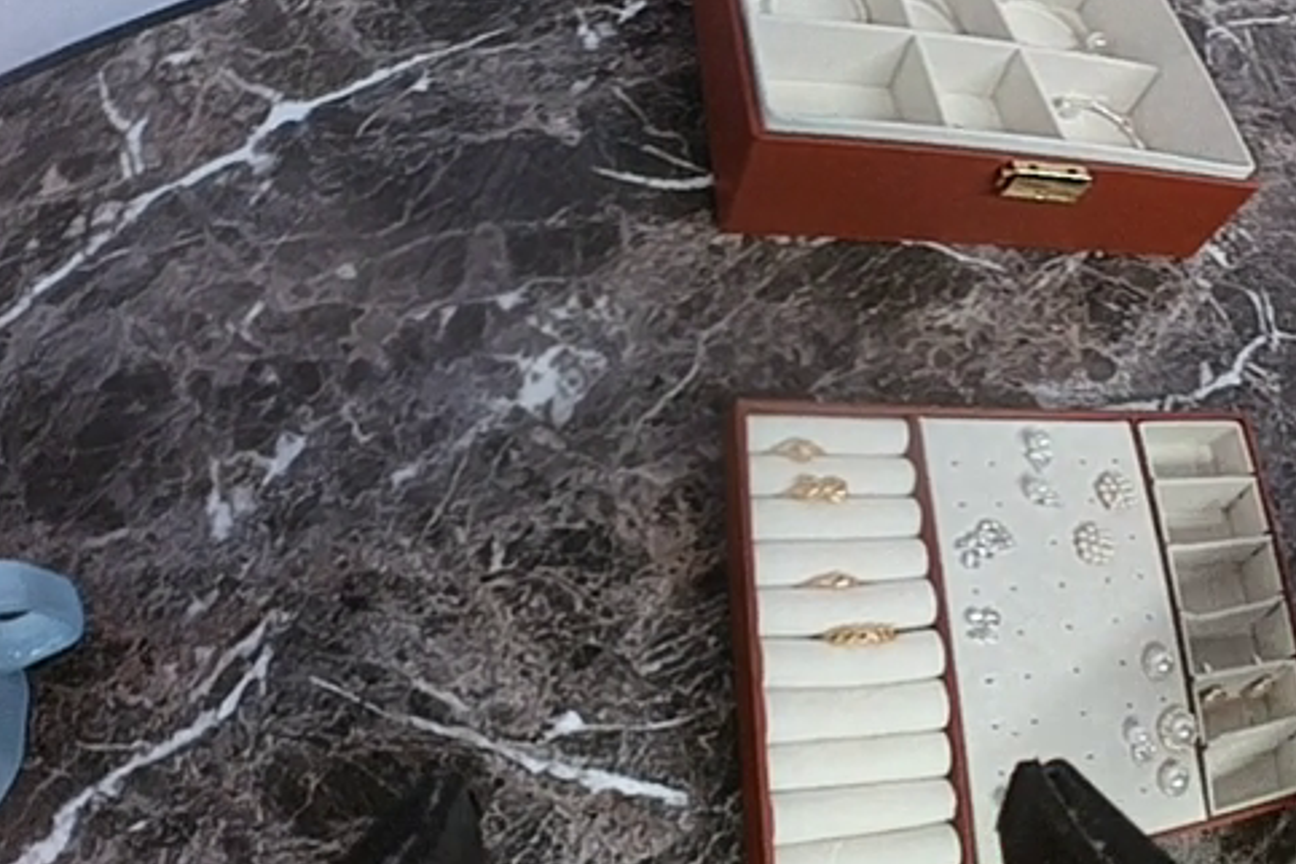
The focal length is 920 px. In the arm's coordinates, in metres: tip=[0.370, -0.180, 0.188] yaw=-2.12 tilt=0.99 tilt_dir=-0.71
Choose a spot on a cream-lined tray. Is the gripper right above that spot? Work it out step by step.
Cream-lined tray: at (978, 594)
Where the gripper would land: (614, 830)
Offset right in the image ≈ 0.109 m
Offset up in the image ≈ 0.069 m
Image right, in the arm's axes = (cos(yaw), sin(yaw)) = (cos(-2.12), sin(-2.12)) = (-0.522, -0.853)
Image up, in the arm's axes = (-sin(yaw), cos(yaw)) = (0.853, -0.522)
Move = offset right × image right + offset up × image up = 0.109 × (-0.522, -0.853) + 0.069 × (0.853, -0.522) = (0.002, -0.129) m
New position = tip + move = (0.370, -0.180) + (0.002, -0.129) = (0.372, -0.309) m
Length of the move = √(0.002² + (-0.129)²) = 0.129 m
Lined up (within 0.02 m)? 0.129 ≥ 0.02, so no
